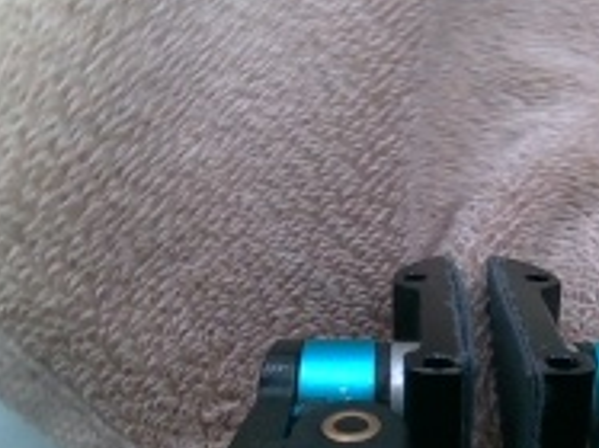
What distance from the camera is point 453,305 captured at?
89 millimetres

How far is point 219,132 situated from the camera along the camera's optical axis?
11.9cm

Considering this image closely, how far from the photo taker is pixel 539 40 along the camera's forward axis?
5.93 inches

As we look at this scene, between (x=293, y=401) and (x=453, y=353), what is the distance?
0.020 metres

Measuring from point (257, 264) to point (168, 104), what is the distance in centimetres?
3.2

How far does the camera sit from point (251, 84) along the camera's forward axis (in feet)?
0.416

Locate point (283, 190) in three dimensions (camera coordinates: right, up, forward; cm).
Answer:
(-0.2, 0.5, 11.6)

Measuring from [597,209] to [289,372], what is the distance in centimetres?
6.6

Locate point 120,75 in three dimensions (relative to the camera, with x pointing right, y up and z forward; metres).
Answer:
(-0.028, 0.023, 0.118)

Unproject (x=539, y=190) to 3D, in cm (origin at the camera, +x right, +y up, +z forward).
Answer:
(4.2, 0.6, 11.6)

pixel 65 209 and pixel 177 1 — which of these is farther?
pixel 177 1

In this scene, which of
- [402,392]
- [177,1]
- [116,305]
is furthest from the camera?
[177,1]

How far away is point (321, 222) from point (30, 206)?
1.65 inches

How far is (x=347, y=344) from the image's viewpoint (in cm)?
8.6

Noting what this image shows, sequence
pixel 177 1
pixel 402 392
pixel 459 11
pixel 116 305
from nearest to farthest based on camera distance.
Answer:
pixel 402 392 → pixel 116 305 → pixel 177 1 → pixel 459 11

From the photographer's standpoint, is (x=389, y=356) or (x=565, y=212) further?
(x=565, y=212)

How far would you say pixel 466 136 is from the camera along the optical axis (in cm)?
13.0

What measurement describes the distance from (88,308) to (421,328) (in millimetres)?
46

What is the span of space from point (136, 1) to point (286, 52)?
0.027 metres

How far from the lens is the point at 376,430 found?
0.068 metres

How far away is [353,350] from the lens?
0.275ft

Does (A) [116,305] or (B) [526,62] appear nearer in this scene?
(A) [116,305]

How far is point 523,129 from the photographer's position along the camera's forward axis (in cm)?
13.1
